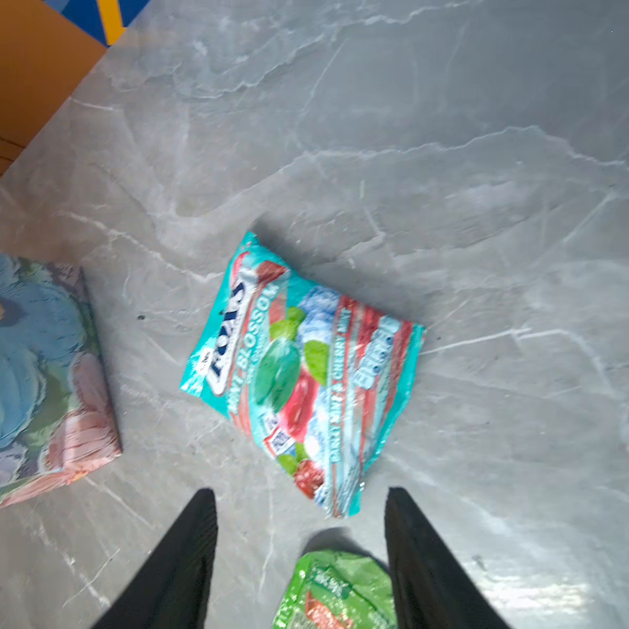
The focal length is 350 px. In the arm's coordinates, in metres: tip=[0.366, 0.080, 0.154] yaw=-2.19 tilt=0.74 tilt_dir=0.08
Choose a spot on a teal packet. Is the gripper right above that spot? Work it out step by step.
Teal packet: at (302, 363)
Spot straight below the gripper: (418, 413)
Error right in the picture ≈ -0.061 m
Error up in the picture ≈ 0.028 m
Picture right, in the arm's axes = (cos(yaw), sin(yaw)) = (cos(-2.19), sin(-2.19)) = (-0.580, -0.814)
Picture up, in the arm's axes = (-sin(yaw), cos(yaw)) = (0.814, -0.580)
Move = error right × picture right + error up × picture up = -0.061 × (-0.580, -0.814) + 0.028 × (0.814, -0.580) = (0.058, 0.033) m
Goal = tip + move = (0.366, 0.080) + (0.058, 0.033) = (0.424, 0.113) m
Length of the move = √(0.058² + 0.033²) = 0.067 m
Lined up (within 0.02 m)? 0.067 ≥ 0.02, so no
